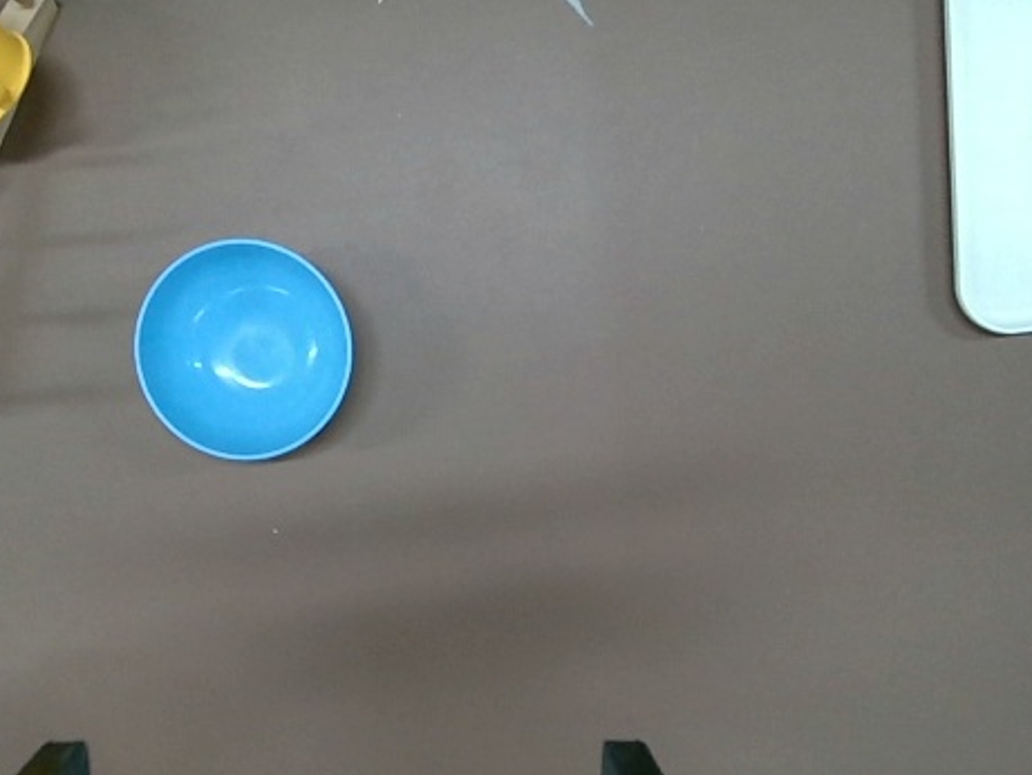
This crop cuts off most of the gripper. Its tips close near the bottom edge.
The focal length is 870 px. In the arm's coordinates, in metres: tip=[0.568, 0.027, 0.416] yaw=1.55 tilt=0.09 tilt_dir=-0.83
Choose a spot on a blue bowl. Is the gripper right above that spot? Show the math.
Blue bowl: at (245, 332)
Going straight down, the gripper lands at: (431, 430)
Gap right in the image: about -0.120 m
Gap up in the image: about 0.067 m
Image right, in the arm's axes = (cos(yaw), sin(yaw)) = (cos(1.55), sin(1.55)) = (0.021, 1.000)
Image up, in the arm's axes = (-sin(yaw), cos(yaw)) = (-1.000, 0.021)
Move = gap right * image right + gap up * image up = -0.120 * (0.021, 1.000) + 0.067 * (-1.000, 0.021) = (-0.070, -0.119) m
Target = tip + move = (0.568, 0.027) + (-0.070, -0.119) = (0.498, -0.092) m
Length of the move = sqrt((-0.070)^2 + (-0.119)^2) = 0.138 m
Lined up (within 0.02 m)? 0.138 >= 0.02, so no
